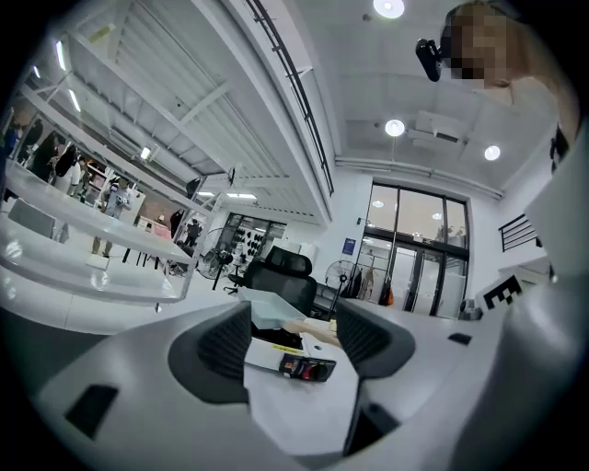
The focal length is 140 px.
Q: Could you estimate how far the spot at (301, 212) is from the camera?
[a] 1.8 feet
[b] 3.5 feet
[c] 14.5 feet
[d] 7.2 feet
A: c
Q: Order the spot at (398, 170) and the spot at (259, 186) by distance to the camera: which is closest?
[a] the spot at (259, 186)
[b] the spot at (398, 170)
A: a
Q: what depth is the spot at (236, 179) at
[a] 11.1 feet
[b] 39.0 feet
[c] 6.0 feet
[d] 20.9 feet
A: a
Q: The spot at (306, 224) vs the spot at (329, 279), which is nearer the lens?
[a] the spot at (329, 279)
[b] the spot at (306, 224)
A: a
Q: From this vantage point, how far off is the spot at (344, 237)?
[a] 33.4 feet
[b] 20.5 feet
[c] 7.8 feet
[d] 12.6 feet
A: d
